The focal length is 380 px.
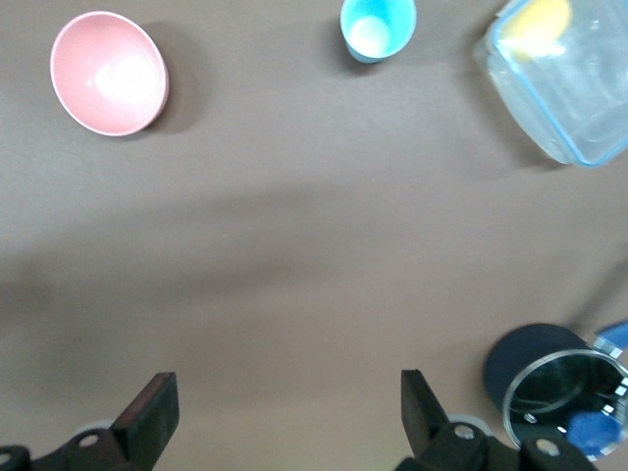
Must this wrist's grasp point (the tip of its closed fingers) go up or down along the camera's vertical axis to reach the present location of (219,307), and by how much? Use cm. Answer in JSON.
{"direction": "down", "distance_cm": 4.5}

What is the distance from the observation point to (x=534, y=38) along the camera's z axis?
1.402 ft

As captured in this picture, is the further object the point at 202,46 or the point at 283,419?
the point at 283,419

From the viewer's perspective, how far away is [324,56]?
47.6cm

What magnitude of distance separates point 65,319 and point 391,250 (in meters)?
0.50

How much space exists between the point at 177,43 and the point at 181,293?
0.34m

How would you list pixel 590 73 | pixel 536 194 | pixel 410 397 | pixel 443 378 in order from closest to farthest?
pixel 410 397 → pixel 590 73 → pixel 536 194 → pixel 443 378

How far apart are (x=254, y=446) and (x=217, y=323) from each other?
0.750ft

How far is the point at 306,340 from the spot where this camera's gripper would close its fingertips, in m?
0.42

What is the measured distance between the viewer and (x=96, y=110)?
480mm

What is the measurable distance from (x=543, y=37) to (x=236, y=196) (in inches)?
16.39

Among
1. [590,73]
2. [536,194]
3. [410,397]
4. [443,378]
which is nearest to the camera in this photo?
[410,397]

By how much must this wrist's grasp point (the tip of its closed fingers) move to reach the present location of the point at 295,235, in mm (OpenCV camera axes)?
(-18, -61, 370)

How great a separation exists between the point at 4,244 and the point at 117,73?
306mm

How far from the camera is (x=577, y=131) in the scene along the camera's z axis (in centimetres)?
45.6

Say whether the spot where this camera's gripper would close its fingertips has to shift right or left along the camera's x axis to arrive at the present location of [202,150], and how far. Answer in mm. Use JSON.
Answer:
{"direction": "left", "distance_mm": 142}

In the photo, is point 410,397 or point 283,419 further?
point 283,419

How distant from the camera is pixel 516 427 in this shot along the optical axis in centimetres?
53.4

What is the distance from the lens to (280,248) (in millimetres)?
538

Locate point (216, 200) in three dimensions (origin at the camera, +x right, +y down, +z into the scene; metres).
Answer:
(-0.138, -0.050, 0.524)

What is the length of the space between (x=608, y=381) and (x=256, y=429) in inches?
20.45

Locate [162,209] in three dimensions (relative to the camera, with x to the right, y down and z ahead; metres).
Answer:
(-0.215, -0.039, 0.530)

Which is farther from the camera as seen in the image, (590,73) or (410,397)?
(590,73)

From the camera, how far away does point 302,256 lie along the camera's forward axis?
54.0 cm

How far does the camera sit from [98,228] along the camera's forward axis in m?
0.54

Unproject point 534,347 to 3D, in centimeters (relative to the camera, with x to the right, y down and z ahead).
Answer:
(29.2, 14.8, 50.4)

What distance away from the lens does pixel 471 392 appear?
0.59 metres
